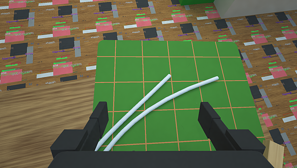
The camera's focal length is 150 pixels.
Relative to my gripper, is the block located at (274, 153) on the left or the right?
right
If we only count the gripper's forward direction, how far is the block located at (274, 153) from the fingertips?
approx. 0.012 m
